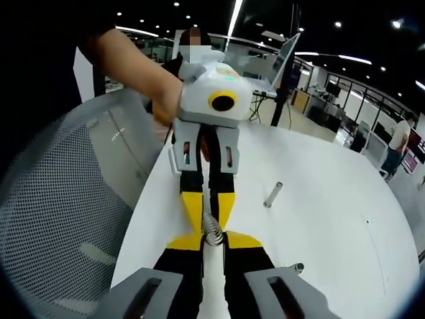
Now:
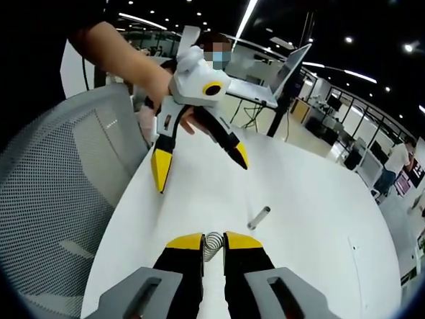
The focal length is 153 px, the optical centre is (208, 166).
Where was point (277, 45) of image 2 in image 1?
[270, 39]
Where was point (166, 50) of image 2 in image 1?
[161, 57]
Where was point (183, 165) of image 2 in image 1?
hidden
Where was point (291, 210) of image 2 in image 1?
[303, 191]
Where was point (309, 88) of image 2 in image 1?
[307, 77]
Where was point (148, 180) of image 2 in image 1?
[165, 175]
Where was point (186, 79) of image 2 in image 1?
moved
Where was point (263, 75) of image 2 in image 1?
[260, 70]
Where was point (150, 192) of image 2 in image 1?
[169, 185]
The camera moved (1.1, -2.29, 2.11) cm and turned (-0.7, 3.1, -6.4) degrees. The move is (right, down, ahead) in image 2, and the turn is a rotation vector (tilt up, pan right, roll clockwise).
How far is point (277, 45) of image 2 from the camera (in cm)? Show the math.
Match in image 1: (270, 39)
Lens distortion: too large to triangulate
Depth: about 375.6 cm
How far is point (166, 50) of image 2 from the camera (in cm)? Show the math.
Match in image 1: (161, 57)
Lens distortion: too large to triangulate
Depth: about 408.8 cm
